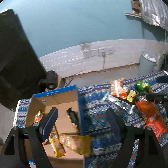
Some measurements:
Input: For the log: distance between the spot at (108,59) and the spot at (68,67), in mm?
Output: 486 millimetres.
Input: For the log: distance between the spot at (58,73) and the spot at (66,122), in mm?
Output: 771 millimetres.
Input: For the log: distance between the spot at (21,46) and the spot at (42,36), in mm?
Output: 238 millimetres.
